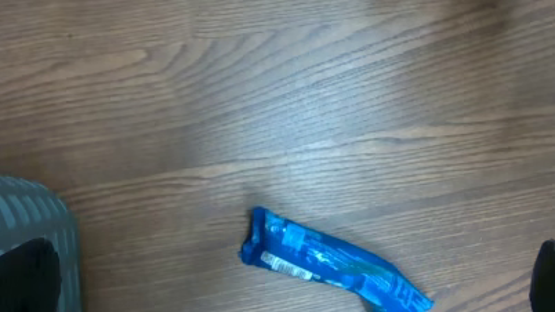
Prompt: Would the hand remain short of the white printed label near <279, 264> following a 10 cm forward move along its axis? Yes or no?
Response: Yes.

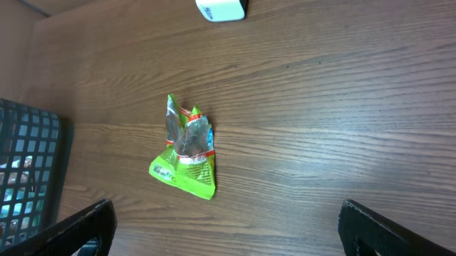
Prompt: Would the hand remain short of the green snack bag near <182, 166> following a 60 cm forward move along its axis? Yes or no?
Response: No.

